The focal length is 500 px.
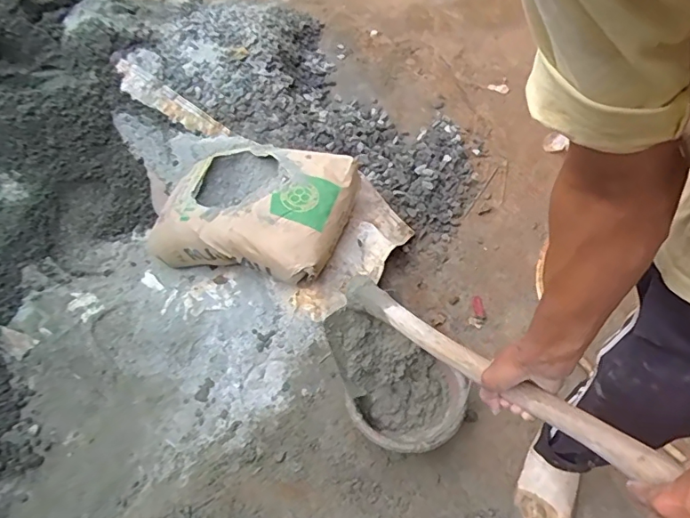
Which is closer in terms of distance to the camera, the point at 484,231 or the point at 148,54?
the point at 484,231

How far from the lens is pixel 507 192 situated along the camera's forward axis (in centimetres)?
156.3

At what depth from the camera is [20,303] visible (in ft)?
4.608

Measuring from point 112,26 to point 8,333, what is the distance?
102.0 centimetres

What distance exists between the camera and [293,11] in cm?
218.0

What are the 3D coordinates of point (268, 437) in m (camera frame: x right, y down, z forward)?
(-0.180, 0.419, 1.192)

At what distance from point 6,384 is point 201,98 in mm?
1003

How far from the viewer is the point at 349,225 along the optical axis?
1.352 metres

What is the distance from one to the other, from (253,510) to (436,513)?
37.2 cm

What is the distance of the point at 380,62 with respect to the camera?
79.64 inches

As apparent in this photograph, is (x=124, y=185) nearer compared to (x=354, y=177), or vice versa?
(x=354, y=177)

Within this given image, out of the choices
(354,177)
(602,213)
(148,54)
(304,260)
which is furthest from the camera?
(148,54)

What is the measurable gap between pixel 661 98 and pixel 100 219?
1553 millimetres

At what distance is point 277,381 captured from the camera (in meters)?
1.287

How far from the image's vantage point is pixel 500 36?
195.6 centimetres

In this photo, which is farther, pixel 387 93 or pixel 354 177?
pixel 387 93

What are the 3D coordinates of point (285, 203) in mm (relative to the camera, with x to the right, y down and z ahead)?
(-144, -136, 1241)

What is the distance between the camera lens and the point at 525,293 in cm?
136.2

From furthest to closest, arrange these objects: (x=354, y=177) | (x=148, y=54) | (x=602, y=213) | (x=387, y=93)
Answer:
(x=387, y=93)
(x=148, y=54)
(x=354, y=177)
(x=602, y=213)

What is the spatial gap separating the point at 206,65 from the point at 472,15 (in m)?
1.131

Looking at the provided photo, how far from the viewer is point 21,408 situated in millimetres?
1311

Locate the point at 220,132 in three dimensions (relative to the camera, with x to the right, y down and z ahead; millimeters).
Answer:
(-412, -424, 1702)

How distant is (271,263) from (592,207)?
902 millimetres
